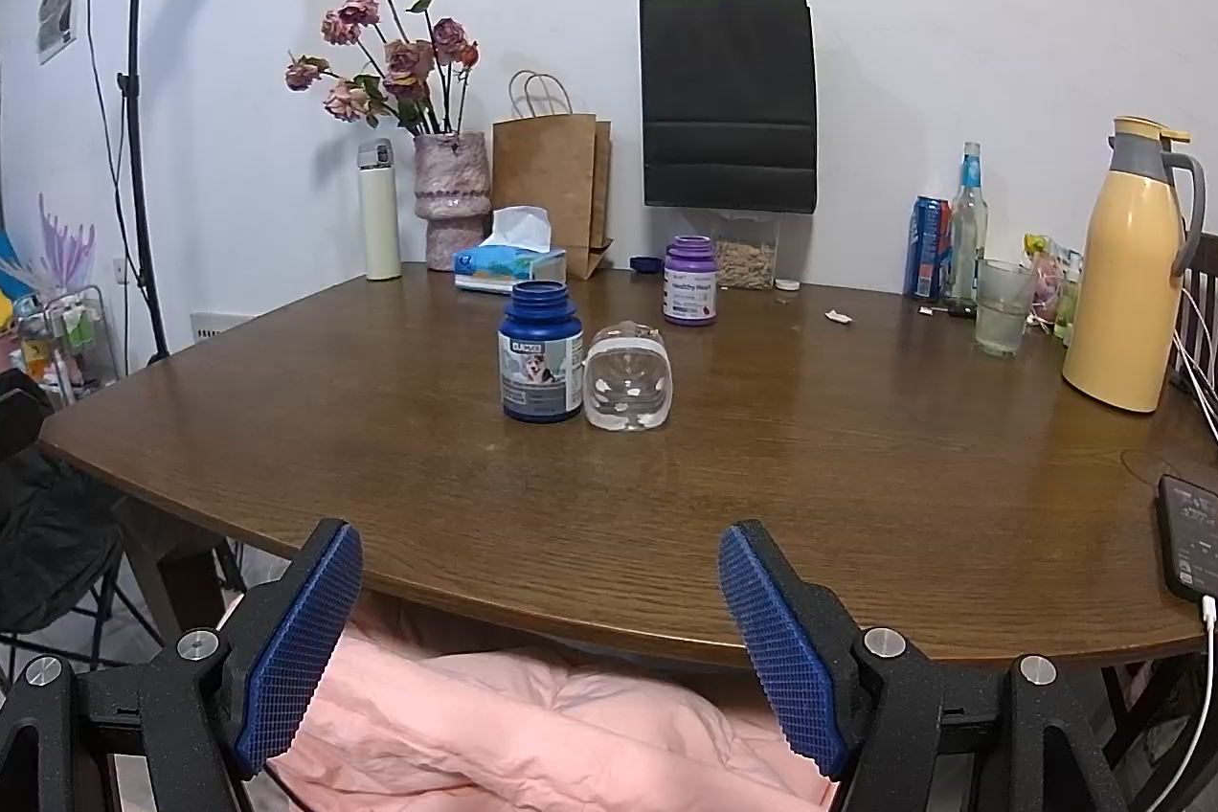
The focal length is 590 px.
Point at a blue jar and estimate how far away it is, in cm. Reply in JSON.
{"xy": [541, 366], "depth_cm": 42.5}
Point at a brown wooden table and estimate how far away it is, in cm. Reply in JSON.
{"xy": [742, 484], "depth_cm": 35.2}
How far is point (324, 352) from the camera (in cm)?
61.2
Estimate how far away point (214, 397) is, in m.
0.505
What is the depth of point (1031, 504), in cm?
28.6
